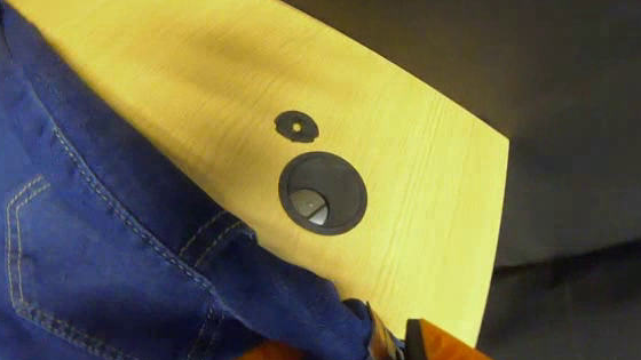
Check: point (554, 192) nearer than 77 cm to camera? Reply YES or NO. YES.
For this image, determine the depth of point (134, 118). Close to 18.8 cm.
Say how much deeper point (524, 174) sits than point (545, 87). 13.2 cm, approximately.
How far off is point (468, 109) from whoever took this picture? About 31.2 cm.
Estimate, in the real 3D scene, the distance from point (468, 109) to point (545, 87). Around 8.1 cm, point to point.
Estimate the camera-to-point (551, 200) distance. Somewhere near 40.6 cm.
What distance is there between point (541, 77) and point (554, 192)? approx 22.2 cm
